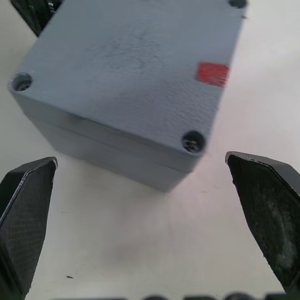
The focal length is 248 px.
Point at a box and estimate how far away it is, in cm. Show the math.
Location: (131, 82)
Opposite edges: (34, 44), (220, 100)
Span in pixels = sqrt((220 - 34)**2 + (100 - 44)**2) = 194 px
Real span ~ 7.3 cm
Depth = focal length * real span / span in pixels = 248 * 7.3 / 194 = 9.3 cm
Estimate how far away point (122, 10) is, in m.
0.102
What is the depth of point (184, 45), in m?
0.095
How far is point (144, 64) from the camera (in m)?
0.092
